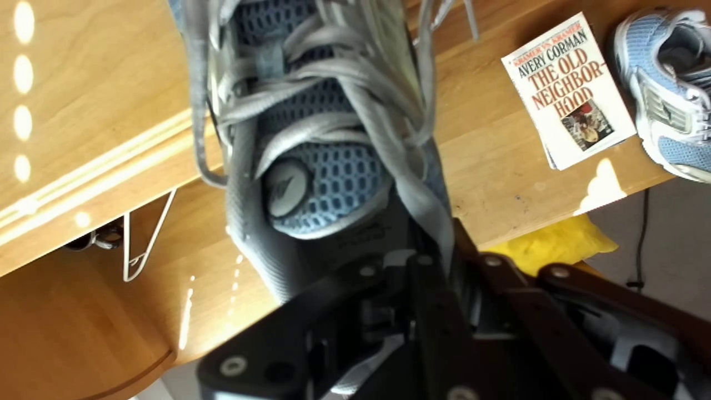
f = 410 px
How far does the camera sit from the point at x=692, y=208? About 52.1 inches from the camera.
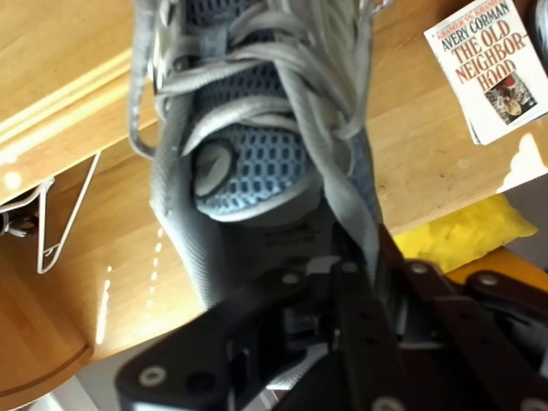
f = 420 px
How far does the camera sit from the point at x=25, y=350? About 27.1 inches from the camera.
